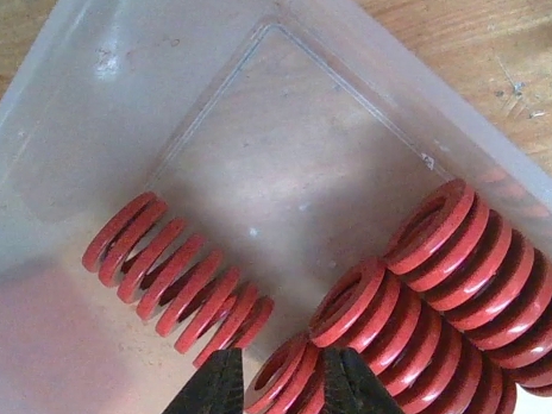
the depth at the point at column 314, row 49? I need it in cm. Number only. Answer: 13.2
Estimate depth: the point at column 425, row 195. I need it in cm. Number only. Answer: 13.6
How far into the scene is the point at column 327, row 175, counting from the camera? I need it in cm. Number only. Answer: 14.1
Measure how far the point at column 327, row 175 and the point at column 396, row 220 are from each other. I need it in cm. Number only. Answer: 2.5
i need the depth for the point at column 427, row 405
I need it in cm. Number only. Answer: 11.1
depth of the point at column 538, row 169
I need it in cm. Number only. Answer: 12.7
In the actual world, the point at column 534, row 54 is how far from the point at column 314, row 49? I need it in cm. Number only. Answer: 5.9
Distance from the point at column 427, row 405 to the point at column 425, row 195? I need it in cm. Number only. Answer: 5.7
